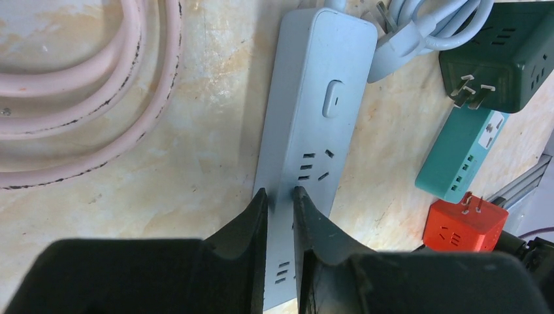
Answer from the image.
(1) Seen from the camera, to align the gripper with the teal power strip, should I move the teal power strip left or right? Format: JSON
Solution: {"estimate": "left"}
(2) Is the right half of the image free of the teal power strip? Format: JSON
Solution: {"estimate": "no"}
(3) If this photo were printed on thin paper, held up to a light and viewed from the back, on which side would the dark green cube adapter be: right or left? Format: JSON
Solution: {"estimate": "left"}
